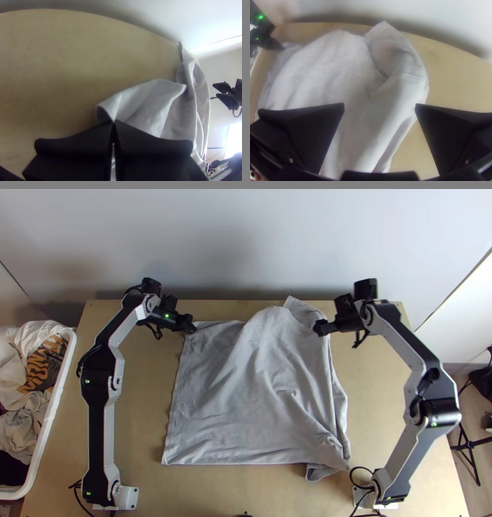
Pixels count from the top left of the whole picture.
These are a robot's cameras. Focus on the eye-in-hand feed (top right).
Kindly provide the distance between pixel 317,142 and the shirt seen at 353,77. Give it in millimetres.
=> 171 millimetres
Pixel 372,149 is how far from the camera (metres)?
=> 0.139 metres
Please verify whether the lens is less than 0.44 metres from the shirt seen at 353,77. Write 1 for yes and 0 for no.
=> 1
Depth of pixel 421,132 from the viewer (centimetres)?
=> 17.2 centimetres
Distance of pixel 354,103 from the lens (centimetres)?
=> 21.4 centimetres
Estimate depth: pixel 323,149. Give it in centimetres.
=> 7.4 centimetres
